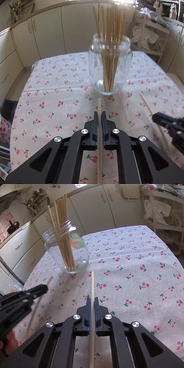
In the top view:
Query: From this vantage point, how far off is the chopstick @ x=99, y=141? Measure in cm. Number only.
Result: 10.7
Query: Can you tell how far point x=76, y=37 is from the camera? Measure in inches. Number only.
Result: 31.2
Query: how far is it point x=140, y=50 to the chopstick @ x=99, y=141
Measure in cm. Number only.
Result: 82.6
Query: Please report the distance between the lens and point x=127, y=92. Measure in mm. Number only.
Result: 199
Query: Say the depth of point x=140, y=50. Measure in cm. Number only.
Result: 64.7
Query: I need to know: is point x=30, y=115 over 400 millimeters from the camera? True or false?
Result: false
